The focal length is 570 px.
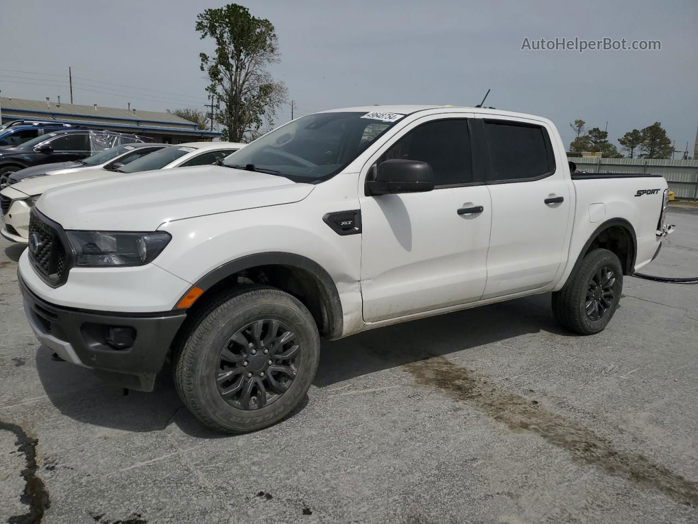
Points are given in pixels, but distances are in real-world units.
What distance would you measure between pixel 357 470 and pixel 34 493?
1467mm

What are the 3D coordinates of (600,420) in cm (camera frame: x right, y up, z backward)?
(152, -96, -346)

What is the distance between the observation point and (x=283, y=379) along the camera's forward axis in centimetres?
318

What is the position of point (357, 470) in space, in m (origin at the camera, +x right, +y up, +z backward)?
(0.04, -1.03, -2.82)

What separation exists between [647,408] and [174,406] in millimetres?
2958

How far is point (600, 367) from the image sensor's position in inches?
171

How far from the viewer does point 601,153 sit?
48.4 m

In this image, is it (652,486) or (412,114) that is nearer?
(652,486)

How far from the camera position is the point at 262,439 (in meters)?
3.09

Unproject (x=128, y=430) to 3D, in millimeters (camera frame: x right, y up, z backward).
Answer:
(-1204, -921, -3127)

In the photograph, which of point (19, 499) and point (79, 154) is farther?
point (79, 154)

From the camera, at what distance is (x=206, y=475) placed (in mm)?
2734

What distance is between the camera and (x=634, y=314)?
19.4 feet

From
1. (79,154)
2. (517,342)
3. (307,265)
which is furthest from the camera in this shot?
(79,154)

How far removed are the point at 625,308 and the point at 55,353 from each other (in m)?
5.49

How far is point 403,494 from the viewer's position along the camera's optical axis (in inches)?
104

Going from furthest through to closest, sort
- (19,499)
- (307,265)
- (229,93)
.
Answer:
(229,93) → (307,265) → (19,499)

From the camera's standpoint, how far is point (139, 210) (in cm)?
281

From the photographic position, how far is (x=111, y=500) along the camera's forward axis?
251 centimetres

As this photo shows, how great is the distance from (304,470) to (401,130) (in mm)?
2147

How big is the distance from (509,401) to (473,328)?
5.15 ft

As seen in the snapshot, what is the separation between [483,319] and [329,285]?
268 cm
